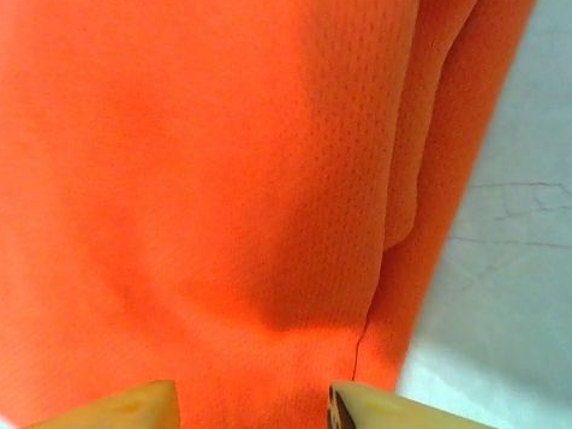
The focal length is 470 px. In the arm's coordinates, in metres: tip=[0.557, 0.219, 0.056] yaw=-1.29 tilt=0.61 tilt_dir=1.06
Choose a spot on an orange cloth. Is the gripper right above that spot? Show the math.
Orange cloth: at (156, 154)
Spot straight below the gripper: (286, 376)
Error right in the picture ≈ -0.029 m
Error up in the picture ≈ 0.052 m
Picture right, in the arm's axes = (cos(yaw), sin(yaw)) = (cos(-1.29), sin(-1.29)) = (0.277, -0.961)
Picture up, in the arm's axes = (-sin(yaw), cos(yaw)) = (0.961, 0.277)
Move = error right * picture right + error up * picture up = -0.029 * (0.277, -0.961) + 0.052 * (0.961, 0.277) = (0.042, 0.042) m
New position = tip + move = (0.557, 0.219) + (0.042, 0.042) = (0.599, 0.261) m
Length of the move = sqrt(0.042^2 + 0.042^2) = 0.059 m
Lined up (within 0.02 m)? 0.059 >= 0.02, so no
